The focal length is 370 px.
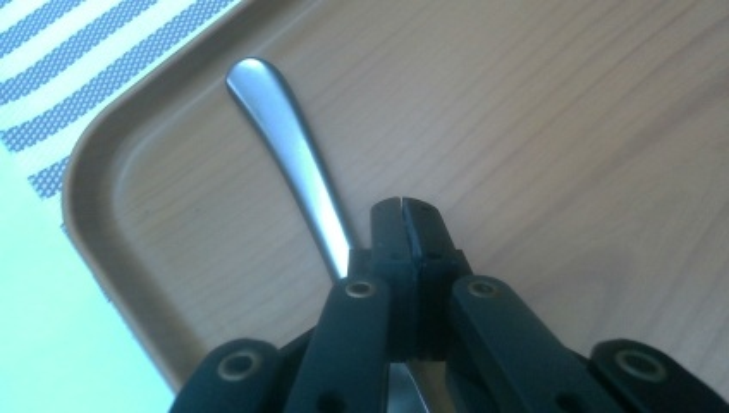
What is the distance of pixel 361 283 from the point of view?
70 mm

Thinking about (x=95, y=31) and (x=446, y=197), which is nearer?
(x=446, y=197)

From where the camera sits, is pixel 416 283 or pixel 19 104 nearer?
pixel 416 283

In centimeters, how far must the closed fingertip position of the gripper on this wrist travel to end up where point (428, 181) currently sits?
2.0

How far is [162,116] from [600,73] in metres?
0.150

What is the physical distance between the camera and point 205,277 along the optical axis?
11.6 cm

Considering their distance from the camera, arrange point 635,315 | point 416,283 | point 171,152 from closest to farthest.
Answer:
point 416,283, point 635,315, point 171,152

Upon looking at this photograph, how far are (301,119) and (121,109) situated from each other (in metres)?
0.059

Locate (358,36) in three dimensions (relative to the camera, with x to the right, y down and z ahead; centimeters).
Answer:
(-0.2, -6.1, 13.3)

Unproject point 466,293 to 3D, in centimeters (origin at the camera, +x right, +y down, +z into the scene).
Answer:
(1.9, 1.6, 6.8)

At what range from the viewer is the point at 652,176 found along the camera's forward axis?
115 millimetres

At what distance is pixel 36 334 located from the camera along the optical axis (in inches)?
4.64

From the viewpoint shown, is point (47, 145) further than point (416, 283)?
Yes

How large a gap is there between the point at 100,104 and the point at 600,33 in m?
0.182

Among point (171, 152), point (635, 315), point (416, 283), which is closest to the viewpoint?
point (416, 283)

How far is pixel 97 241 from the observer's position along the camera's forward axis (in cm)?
11.4

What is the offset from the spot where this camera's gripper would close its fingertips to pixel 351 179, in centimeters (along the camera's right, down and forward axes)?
(-1.4, -1.6, 0.7)

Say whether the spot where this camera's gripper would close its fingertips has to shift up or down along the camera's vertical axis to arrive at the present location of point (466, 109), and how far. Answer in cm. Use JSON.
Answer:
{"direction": "up", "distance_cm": 4.0}

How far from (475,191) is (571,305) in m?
0.043

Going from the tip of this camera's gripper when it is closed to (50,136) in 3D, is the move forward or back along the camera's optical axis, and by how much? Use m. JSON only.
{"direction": "forward", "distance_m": 0.021}

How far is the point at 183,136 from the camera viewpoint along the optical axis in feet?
0.418

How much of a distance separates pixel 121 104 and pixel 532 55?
0.455ft

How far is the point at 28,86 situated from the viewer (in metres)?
0.141

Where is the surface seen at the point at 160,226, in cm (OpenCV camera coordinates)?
(-6.6, 0.6, 12.1)

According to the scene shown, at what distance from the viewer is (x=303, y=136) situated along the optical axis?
12.3cm

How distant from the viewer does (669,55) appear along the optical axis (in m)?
0.125
